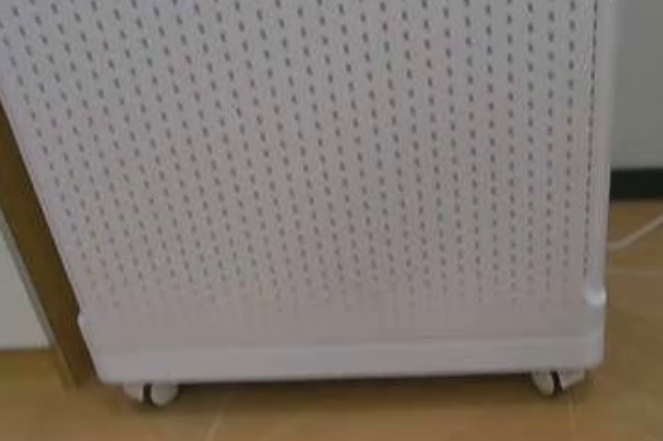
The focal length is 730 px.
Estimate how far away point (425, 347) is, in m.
0.772
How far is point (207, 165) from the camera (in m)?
0.669
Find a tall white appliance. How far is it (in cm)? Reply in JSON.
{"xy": [300, 71], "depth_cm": 62.1}
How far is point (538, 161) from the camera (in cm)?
65.9
